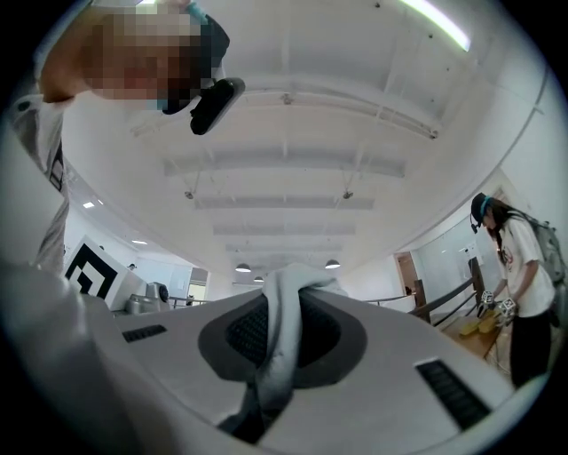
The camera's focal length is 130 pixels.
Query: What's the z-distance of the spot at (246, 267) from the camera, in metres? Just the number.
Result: 4.10
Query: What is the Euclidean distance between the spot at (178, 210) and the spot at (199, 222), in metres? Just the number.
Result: 0.95
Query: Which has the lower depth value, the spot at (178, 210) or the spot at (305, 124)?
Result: spot at (305, 124)
